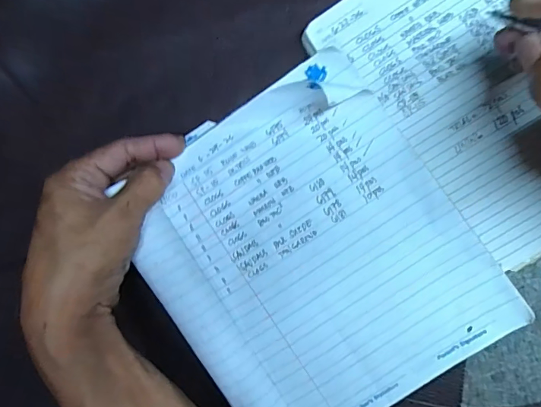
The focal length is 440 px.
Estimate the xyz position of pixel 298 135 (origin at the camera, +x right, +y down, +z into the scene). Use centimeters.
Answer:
(1.7, -4.4, 28.2)

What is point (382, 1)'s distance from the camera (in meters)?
0.281

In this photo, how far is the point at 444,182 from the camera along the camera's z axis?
0.912 ft

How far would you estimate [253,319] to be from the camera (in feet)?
0.929

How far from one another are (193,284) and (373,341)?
0.392 feet

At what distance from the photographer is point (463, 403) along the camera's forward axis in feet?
0.944

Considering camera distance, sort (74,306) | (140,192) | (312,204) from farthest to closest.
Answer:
(312,204) → (140,192) → (74,306)

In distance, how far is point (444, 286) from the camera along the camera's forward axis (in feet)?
0.917

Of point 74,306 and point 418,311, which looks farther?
point 418,311

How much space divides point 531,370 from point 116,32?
364mm

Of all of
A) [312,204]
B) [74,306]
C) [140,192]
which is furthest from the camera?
[312,204]

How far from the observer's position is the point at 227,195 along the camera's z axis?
11.14 inches

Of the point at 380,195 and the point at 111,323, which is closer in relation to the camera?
the point at 111,323

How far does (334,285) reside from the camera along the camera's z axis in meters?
0.281

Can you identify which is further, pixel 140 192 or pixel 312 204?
pixel 312 204

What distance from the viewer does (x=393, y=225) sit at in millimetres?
281

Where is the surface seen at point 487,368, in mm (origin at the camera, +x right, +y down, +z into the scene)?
(138, 105, 287)

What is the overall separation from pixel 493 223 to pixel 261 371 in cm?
17.1

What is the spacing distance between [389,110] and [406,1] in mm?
70

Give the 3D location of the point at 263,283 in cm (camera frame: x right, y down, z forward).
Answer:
(-0.5, 5.1, 28.1)

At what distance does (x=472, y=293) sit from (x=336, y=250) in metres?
0.086

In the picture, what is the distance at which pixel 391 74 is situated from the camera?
0.925ft

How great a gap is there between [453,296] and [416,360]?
0.151 feet
